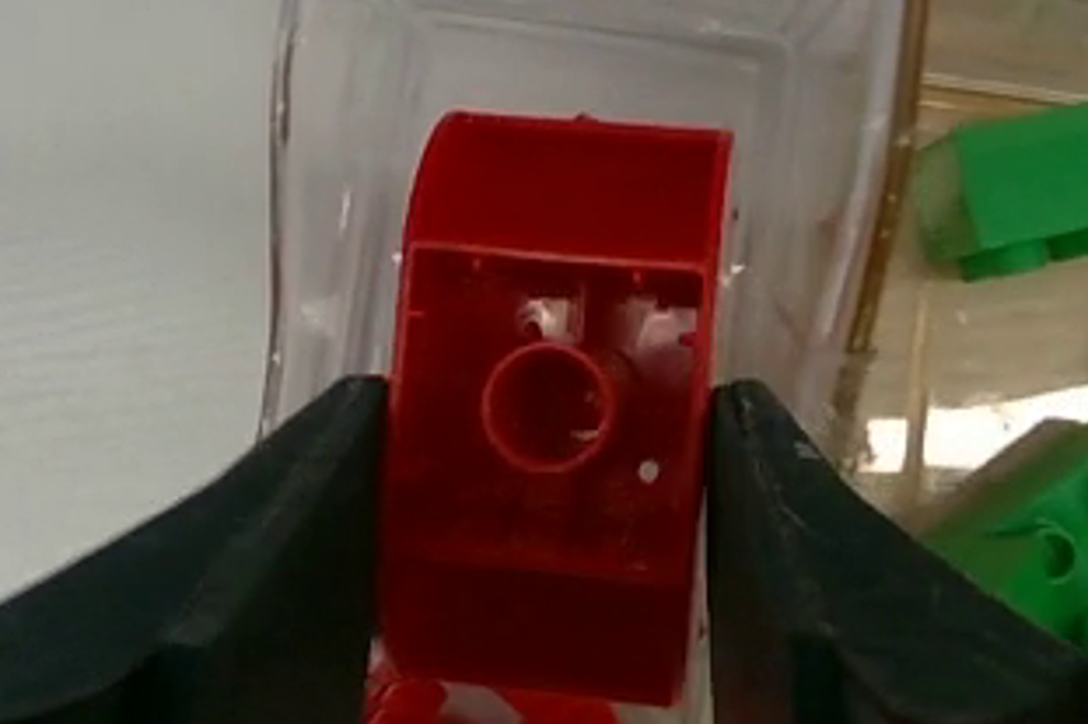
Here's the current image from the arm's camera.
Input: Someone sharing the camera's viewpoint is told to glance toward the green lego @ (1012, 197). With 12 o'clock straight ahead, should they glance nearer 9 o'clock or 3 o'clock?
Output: 3 o'clock
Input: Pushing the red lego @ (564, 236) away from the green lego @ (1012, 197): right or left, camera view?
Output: left
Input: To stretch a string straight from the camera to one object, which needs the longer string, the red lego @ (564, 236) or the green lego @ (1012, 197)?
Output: the green lego
